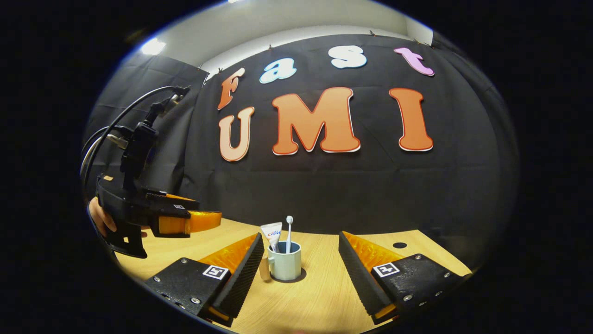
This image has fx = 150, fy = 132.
Taking depth into account, the spot at pixel column 252, row 119 and the spot at pixel column 255, row 192 are 42.0cm apart.
The spot at pixel column 228, row 85 appears at a camera distance of 82.9cm.
The image puts the spot at pixel column 294, row 174 at a depth of 60.6cm.
